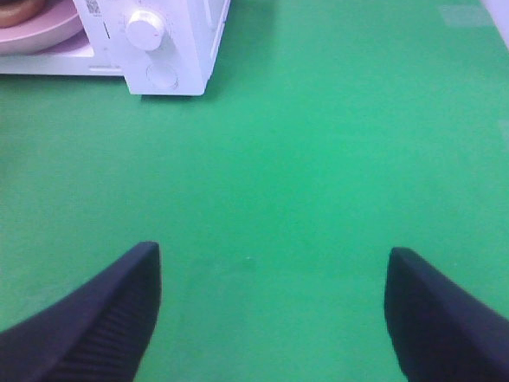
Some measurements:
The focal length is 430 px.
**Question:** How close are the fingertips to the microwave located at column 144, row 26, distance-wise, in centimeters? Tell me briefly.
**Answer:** Estimated at 38 centimeters.

